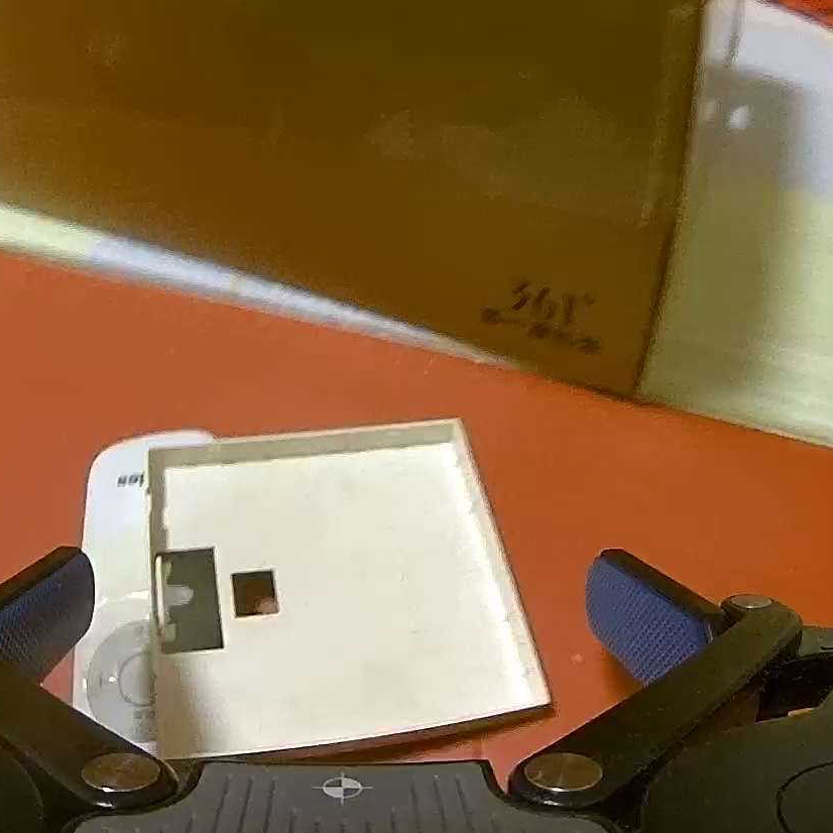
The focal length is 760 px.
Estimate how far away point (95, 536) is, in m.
0.196
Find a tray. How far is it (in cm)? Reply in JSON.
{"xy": [344, 585], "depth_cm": 18.3}
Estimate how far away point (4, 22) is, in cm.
22.4
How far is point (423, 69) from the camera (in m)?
0.166
